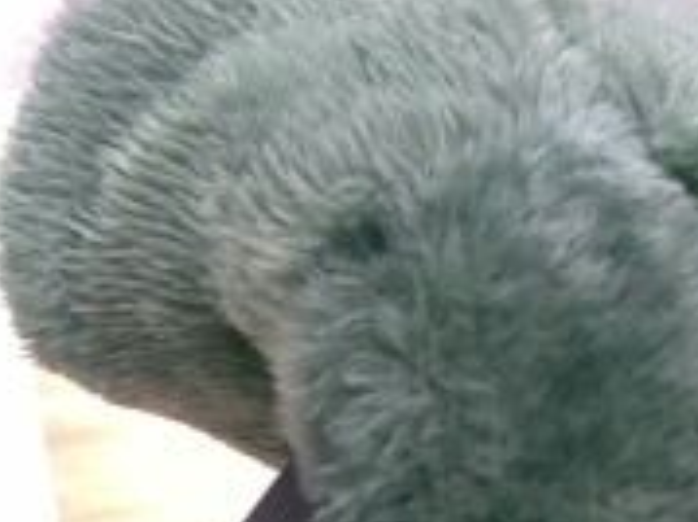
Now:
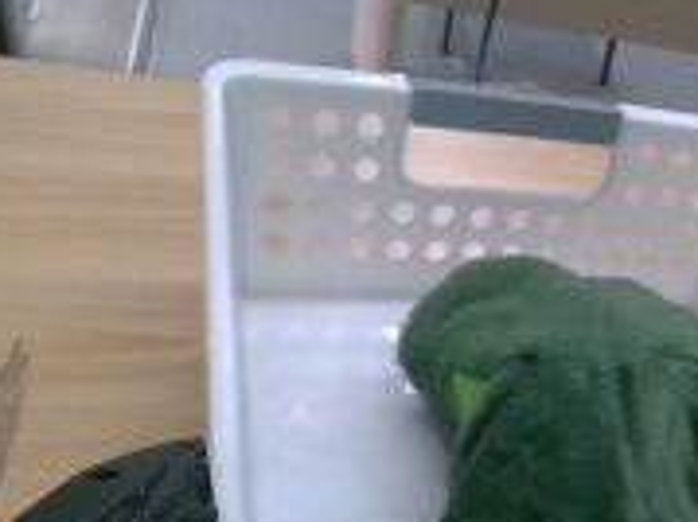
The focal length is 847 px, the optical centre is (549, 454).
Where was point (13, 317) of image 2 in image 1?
out of view
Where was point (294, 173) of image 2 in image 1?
out of view
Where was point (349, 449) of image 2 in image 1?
out of view
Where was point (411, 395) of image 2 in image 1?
out of view
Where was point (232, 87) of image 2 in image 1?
out of view
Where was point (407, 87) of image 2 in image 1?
out of view
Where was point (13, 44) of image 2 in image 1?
out of view
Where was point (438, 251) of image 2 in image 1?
out of view
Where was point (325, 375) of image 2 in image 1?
out of view
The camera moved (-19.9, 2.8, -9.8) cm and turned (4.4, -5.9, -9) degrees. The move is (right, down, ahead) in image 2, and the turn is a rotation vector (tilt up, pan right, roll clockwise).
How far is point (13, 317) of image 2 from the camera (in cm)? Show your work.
Match in image 1: out of view, so can't triangulate
Depth by eye: about 27.7 cm
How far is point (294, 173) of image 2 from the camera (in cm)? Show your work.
Match in image 1: out of view, so can't triangulate
Depth by eye: about 28.9 cm
